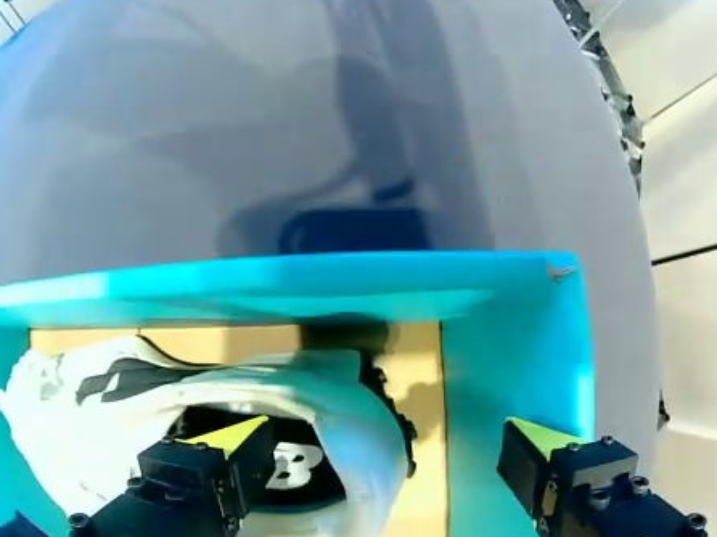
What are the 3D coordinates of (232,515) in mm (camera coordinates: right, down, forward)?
(-37, 67, 71)

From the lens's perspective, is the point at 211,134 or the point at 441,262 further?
the point at 211,134

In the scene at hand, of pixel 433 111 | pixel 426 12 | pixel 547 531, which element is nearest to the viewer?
pixel 547 531

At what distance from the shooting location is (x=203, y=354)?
0.674 feet

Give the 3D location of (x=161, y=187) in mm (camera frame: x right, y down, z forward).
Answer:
(-155, -66, 230)

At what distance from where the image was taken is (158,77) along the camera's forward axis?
0.824ft

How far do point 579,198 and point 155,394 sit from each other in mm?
330

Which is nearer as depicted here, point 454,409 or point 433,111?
point 454,409

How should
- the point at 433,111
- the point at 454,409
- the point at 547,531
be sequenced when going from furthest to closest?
the point at 433,111
the point at 454,409
the point at 547,531

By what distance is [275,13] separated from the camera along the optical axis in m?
0.272

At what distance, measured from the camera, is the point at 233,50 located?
0.850 ft

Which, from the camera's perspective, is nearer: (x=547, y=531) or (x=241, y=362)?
(x=547, y=531)

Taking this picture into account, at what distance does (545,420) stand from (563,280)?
4.9cm

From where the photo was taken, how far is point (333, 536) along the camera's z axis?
9.7 cm

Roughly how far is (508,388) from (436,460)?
0.113 m

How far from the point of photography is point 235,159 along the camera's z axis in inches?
9.33

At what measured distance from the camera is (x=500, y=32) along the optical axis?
286 millimetres

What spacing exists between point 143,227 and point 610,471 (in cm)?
29.3

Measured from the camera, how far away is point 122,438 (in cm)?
10.3

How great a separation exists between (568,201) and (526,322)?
0.198 meters

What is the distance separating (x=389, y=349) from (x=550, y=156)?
8.60 inches

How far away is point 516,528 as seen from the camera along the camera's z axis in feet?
0.338

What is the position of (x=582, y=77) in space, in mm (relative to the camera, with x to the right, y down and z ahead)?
(251, -230, 286)
